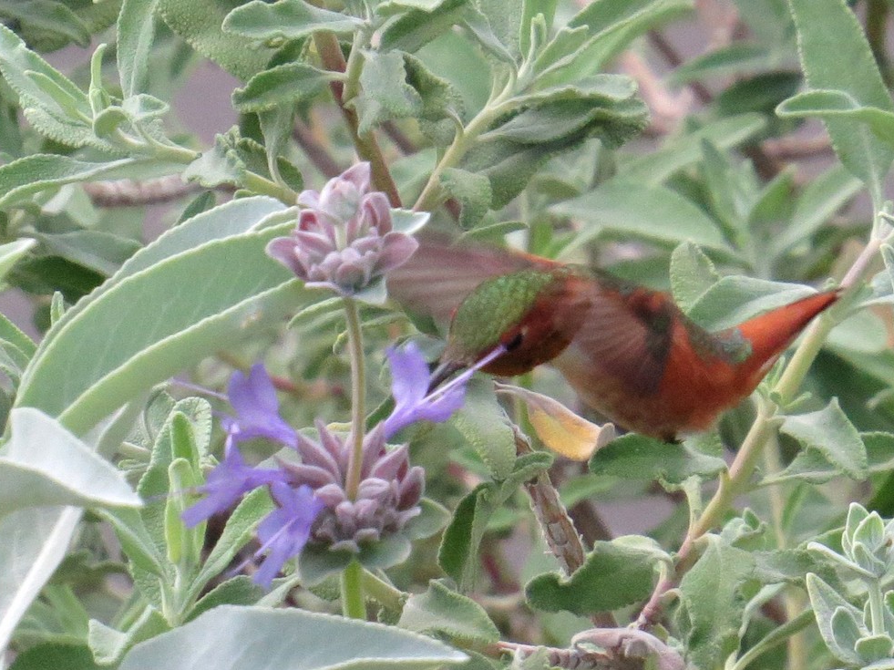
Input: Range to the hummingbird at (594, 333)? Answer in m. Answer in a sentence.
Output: The depth of the hummingbird at (594, 333) is 0.476 m.
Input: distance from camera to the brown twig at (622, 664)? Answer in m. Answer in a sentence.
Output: The estimated depth of the brown twig at (622, 664) from the camera is 0.438 m.
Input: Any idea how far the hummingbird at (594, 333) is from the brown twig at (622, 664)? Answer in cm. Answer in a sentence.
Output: The actual distance between the hummingbird at (594, 333) and the brown twig at (622, 664) is close to 8.1 cm.
